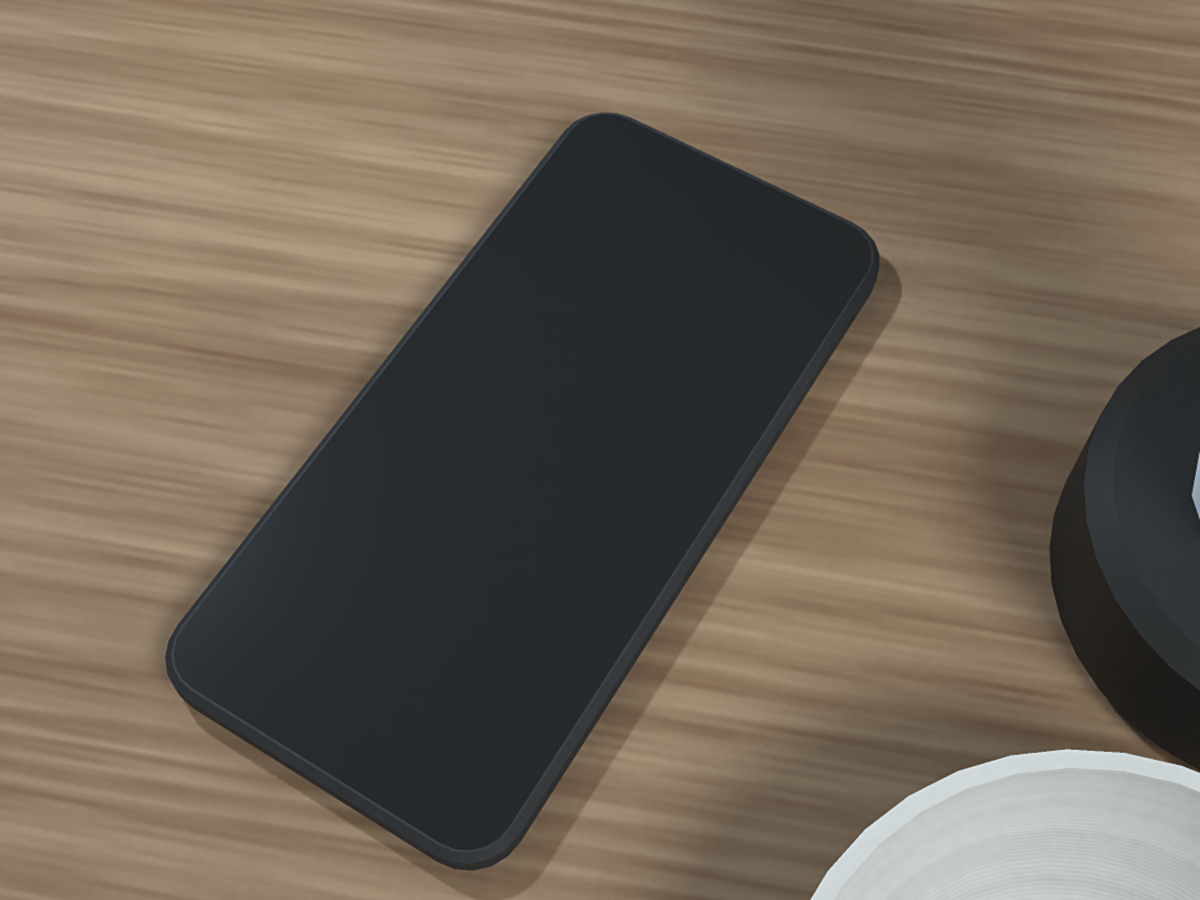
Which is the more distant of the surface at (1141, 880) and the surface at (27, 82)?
the surface at (27, 82)
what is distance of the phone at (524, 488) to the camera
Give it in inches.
around 12.5 inches
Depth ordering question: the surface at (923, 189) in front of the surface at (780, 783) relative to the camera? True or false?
false
